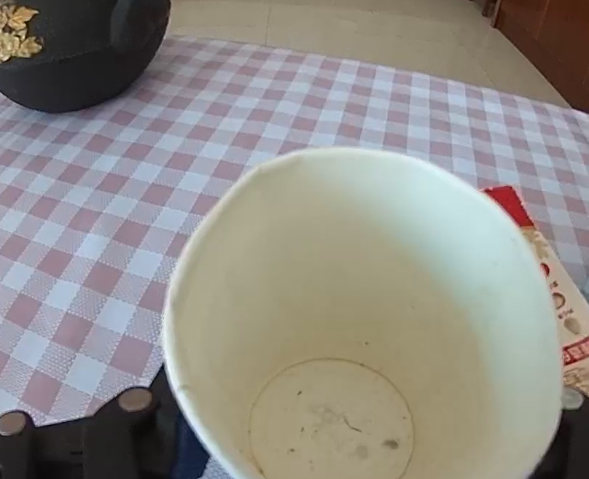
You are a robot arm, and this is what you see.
What is the true 3D distance from the point at x=437, y=476 to the paper cup @ x=361, y=351? 0.04 m
What's the range from the camera to the point at x=520, y=39? 1.58 m
At what distance from the camera does the paper cup @ x=361, y=351 appear? 0.12 m
Find the depth of the point at x=145, y=430. 0.08 m
Measure the straight-line distance from the point at x=327, y=464 to the point at x=445, y=72. 1.51 m
